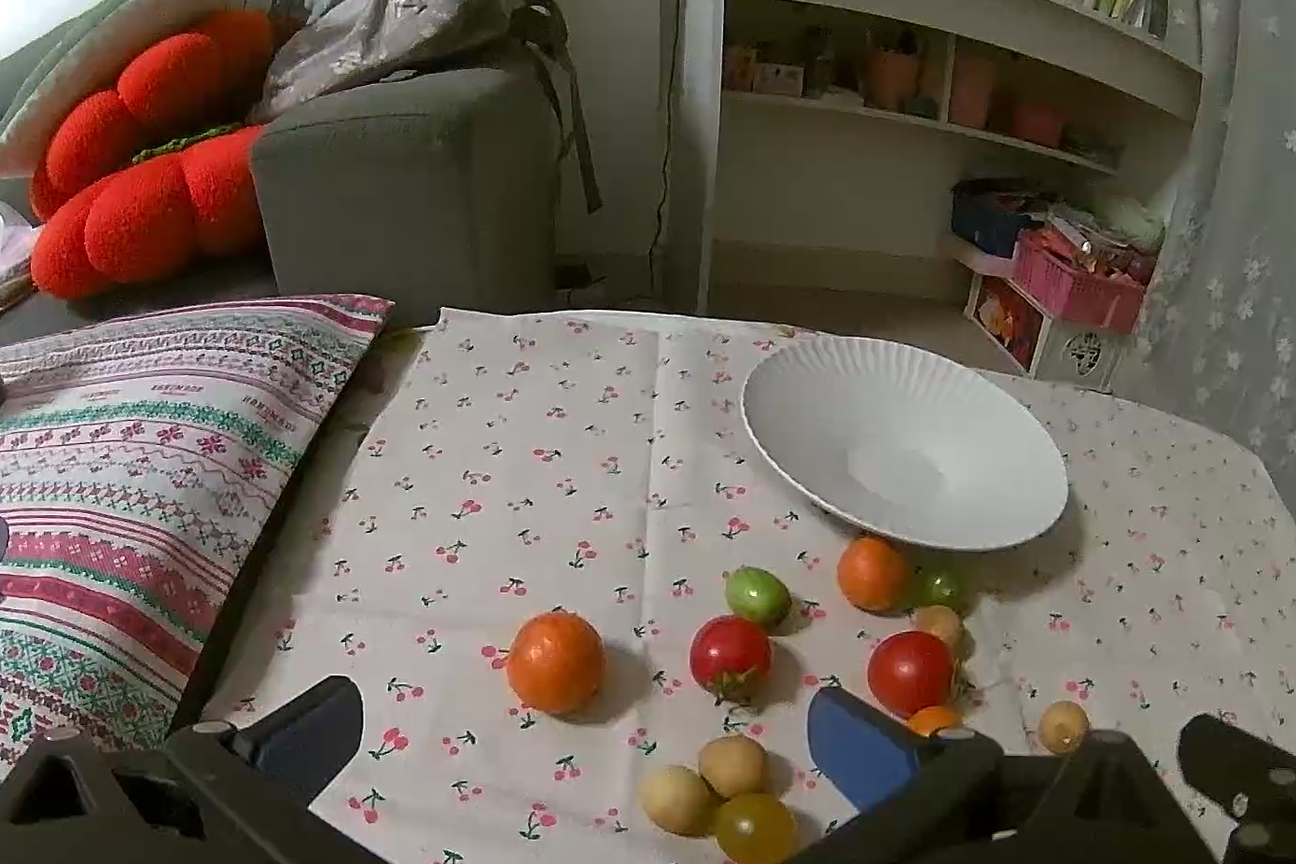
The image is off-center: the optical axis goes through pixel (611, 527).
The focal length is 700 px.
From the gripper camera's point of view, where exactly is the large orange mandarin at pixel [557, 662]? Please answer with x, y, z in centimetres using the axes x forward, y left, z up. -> [27.6, 1.1, -5.4]
